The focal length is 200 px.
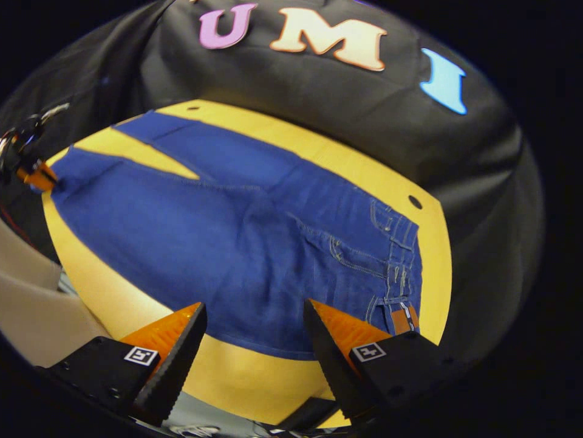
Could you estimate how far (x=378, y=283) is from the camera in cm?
26.4

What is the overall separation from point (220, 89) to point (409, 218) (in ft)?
2.666

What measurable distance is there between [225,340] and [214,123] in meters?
0.612

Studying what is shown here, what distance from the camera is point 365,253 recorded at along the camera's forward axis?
0.299 m

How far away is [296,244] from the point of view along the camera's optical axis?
26.6 centimetres

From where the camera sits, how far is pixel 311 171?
0.424m

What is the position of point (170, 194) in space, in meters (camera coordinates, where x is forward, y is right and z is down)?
(0.257, -0.184, -0.044)

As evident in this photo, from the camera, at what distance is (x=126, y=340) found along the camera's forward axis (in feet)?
0.174

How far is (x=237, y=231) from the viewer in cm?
25.1

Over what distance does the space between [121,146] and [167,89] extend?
0.585m

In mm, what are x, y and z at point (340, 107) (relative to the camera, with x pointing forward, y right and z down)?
(536, 181, -411)

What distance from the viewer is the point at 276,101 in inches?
22.81

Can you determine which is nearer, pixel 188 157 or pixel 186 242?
pixel 186 242

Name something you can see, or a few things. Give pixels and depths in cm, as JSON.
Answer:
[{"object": "waist", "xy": [400, 261], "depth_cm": 31.3}]

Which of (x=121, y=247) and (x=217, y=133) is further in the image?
(x=217, y=133)

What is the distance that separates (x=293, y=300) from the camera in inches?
8.25

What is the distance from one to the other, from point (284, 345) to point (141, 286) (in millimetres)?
179

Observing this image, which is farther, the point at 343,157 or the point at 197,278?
the point at 343,157
